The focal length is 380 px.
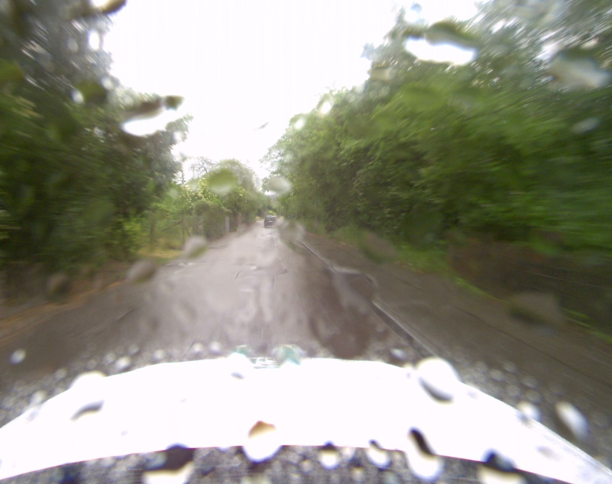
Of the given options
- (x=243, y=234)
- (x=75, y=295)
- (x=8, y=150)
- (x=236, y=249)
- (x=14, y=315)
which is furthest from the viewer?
(x=243, y=234)

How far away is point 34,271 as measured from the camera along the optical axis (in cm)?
578

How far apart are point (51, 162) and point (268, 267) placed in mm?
6445

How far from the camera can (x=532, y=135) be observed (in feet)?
17.8

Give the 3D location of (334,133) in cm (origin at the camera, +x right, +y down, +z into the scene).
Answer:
(101, -420, 1482)

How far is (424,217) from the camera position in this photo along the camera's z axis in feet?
32.3

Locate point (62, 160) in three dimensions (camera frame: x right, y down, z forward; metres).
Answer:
(-4.63, -1.52, 6.63)

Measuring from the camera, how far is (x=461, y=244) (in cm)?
715

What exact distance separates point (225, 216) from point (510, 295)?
25332mm

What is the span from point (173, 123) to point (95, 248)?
5897 millimetres

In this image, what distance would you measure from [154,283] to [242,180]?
49.4 metres

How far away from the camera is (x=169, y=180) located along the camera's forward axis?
12.0m

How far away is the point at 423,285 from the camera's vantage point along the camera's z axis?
7327 mm

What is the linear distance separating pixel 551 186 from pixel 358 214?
10.0 meters

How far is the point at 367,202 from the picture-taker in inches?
506

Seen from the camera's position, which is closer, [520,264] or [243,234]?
[520,264]

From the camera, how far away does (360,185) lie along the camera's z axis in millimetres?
11831

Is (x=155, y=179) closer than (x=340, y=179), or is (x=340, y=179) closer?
(x=155, y=179)

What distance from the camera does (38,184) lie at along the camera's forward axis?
542cm

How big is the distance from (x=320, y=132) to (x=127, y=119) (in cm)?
919

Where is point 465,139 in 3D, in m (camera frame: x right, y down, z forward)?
(2.35, -1.55, 6.00)

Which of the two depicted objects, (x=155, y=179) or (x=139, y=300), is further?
(x=155, y=179)

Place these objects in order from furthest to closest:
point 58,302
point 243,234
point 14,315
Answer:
point 243,234 → point 58,302 → point 14,315
